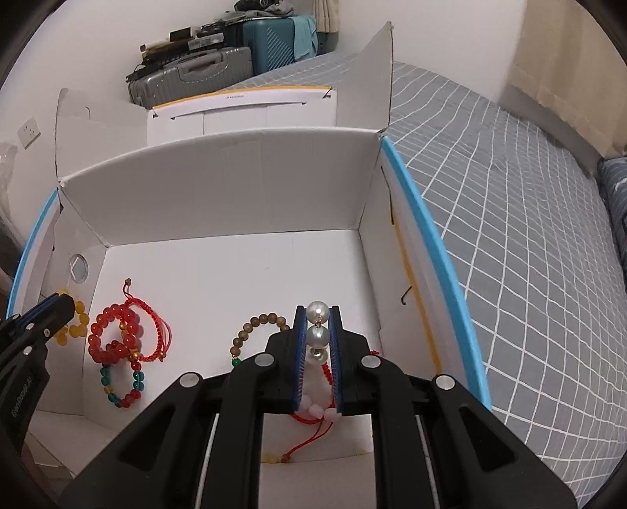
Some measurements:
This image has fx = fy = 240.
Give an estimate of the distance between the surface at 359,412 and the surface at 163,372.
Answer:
191 mm
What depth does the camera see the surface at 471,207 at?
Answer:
323 mm
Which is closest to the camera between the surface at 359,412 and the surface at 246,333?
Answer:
the surface at 359,412
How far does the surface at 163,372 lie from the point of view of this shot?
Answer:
164 mm
